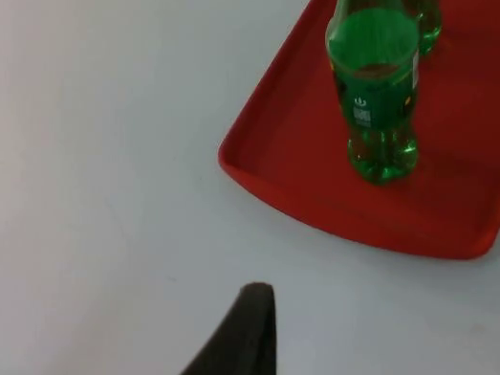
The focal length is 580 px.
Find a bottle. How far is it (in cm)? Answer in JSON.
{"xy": [372, 33], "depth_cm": 36.5}
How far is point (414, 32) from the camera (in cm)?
37.8
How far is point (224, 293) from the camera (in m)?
0.491
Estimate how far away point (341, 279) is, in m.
0.479
